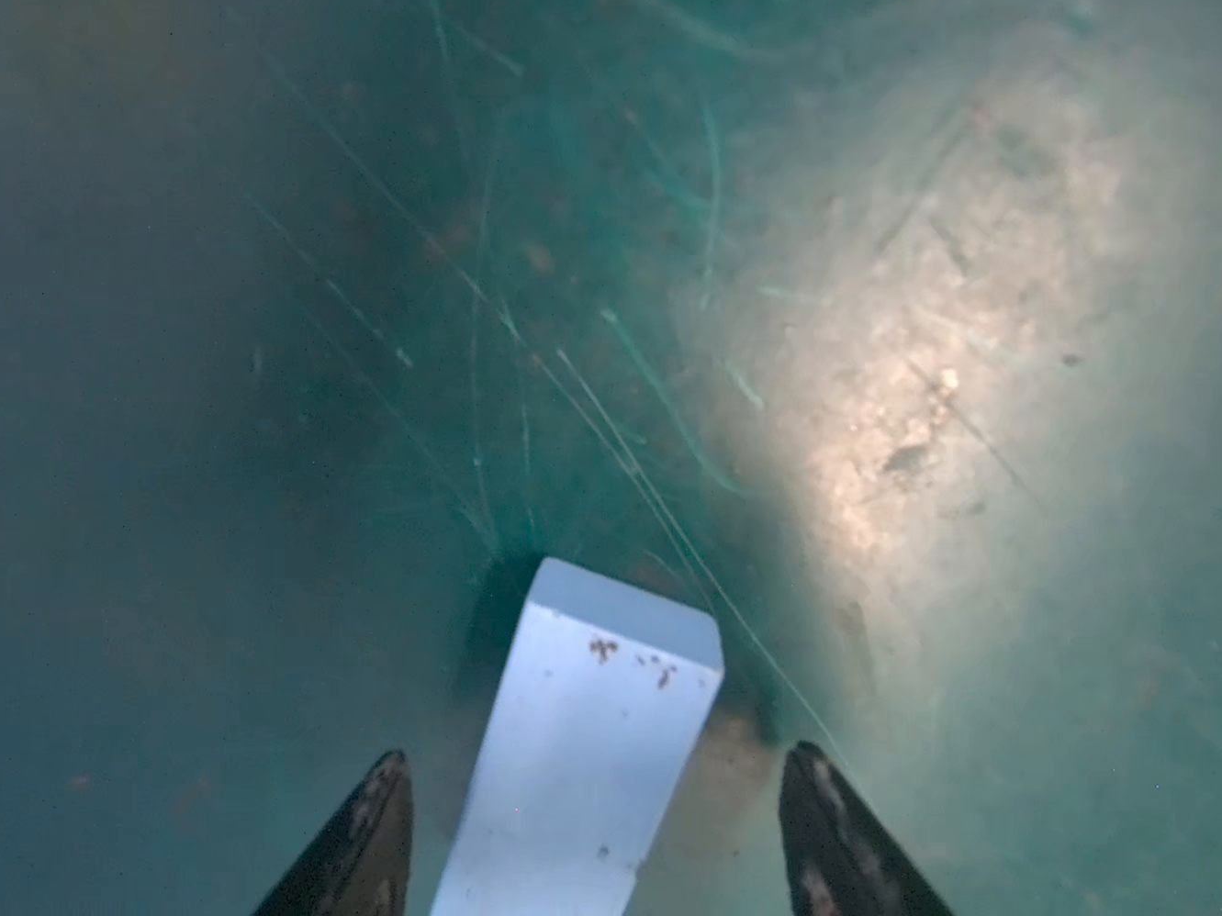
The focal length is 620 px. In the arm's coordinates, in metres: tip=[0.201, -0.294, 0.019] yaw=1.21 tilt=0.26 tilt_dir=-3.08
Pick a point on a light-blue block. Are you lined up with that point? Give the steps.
Light-blue block: pixel (611, 680)
Spot straight below the gripper: (590, 774)
Offset right in the image: about 0.003 m
Offset up in the image: about 0.017 m
Image right, in the arm's axes = (cos(yaw), sin(yaw)) = (cos(1.21), sin(1.21)) = (0.353, 0.936)
Image up, in the arm's axes = (-sin(yaw), cos(yaw)) = (-0.936, 0.353)
Move = offset right * image right + offset up * image up = 0.003 * (0.353, 0.936) + 0.017 * (-0.936, 0.353) = (-0.015, 0.009) m
New position = tip + move = (0.201, -0.294) + (-0.015, 0.009) = (0.186, -0.285) m
Distance to move = sqrt((-0.015)^2 + 0.009^2) = 0.017 m
Lined up (within 0.02 m)? 0.017 < 0.02, so yes
